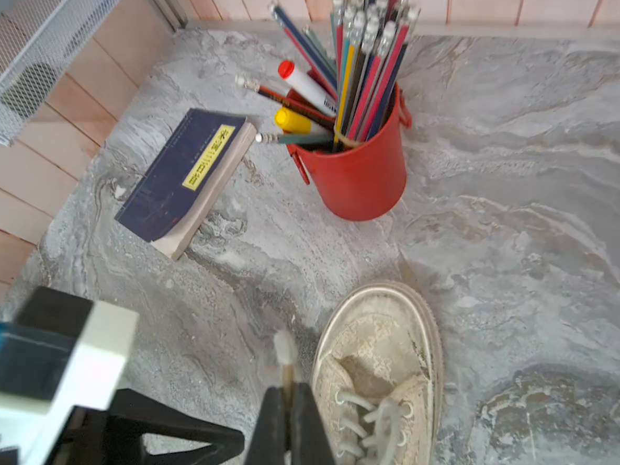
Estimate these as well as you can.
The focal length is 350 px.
[INFO] camera range to pixel (548, 170) (cm): 33.0
[INFO] 3D dist pixel (291, 303) to pixel (582, 166) (cm): 28.9
[INFO] pixel (261, 219) to pixel (173, 351) dist (cm): 16.3
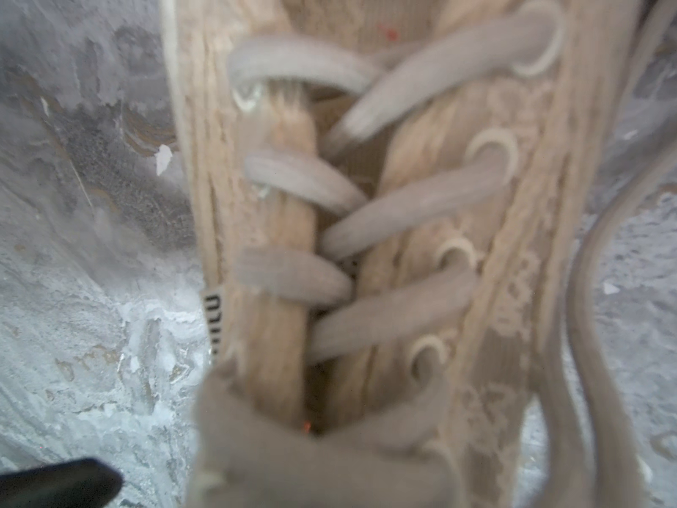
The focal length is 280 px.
[INFO] camera range to pixel (124, 186) (cm): 12.8
[INFO] 3D dist pixel (124, 186) to pixel (668, 260) (cm): 20.5
[INFO] pixel (672, 23) to pixel (638, 333) dist (cm): 8.4
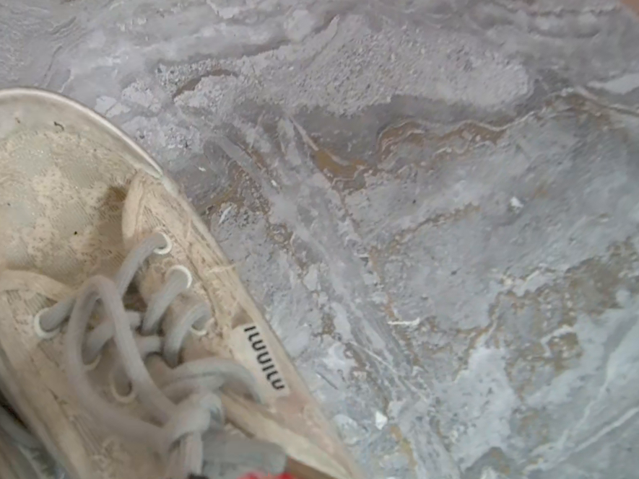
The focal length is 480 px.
[INFO] camera range to pixel (522, 8) (cm): 36.4
[INFO] 3D dist pixel (590, 475) to pixel (389, 347) (cm): 10.6
[INFO] pixel (131, 45) to pixel (522, 8) dist (cm): 26.1
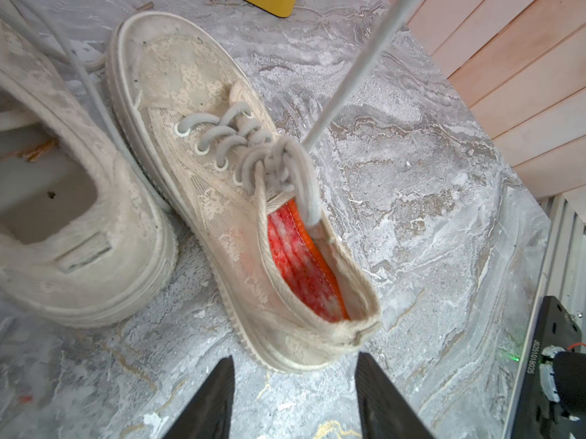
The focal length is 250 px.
[INFO] camera range to pixel (90, 373) (cm): 14.0
[INFO] 3D dist pixel (164, 280) to pixel (551, 163) (cm): 60.1
[INFO] pixel (90, 373) to pixel (576, 73) dist (cm): 62.7
